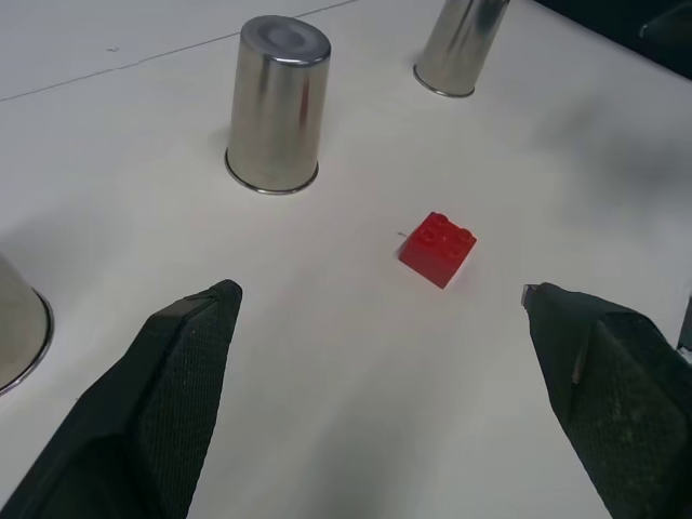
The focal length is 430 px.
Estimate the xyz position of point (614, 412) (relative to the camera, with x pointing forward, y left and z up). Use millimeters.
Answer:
(67, -43, -24)

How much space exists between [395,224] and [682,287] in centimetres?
20.4

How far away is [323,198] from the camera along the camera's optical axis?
10.31 inches

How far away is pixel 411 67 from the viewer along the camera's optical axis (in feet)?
1.262

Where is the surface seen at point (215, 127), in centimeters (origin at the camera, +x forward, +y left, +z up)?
(27.9, 8.5, 8.8)

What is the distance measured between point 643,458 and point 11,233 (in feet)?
0.820

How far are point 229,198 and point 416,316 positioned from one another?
0.125 metres

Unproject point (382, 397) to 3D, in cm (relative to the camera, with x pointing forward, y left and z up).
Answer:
(19.1, -1.6, -6.1)

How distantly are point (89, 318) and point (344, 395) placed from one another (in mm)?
117

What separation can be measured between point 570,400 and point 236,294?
0.072m

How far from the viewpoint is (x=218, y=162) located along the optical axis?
26.1 centimetres

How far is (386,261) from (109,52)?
0.817ft

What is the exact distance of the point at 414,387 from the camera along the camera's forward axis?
7.76 inches

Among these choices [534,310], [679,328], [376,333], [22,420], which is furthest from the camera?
[679,328]

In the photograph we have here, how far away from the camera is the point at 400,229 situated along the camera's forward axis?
0.258 m

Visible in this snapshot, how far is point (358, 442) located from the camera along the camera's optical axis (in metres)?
0.177

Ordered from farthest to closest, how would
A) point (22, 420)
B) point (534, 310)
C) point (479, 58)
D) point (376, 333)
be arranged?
1. point (479, 58)
2. point (376, 333)
3. point (22, 420)
4. point (534, 310)

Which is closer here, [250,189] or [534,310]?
[534,310]

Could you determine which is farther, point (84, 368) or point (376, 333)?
point (376, 333)

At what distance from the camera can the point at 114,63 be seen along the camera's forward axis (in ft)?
0.964

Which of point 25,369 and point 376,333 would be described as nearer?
point 25,369

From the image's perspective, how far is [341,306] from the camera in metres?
0.217

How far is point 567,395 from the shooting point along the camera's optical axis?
0.261ft
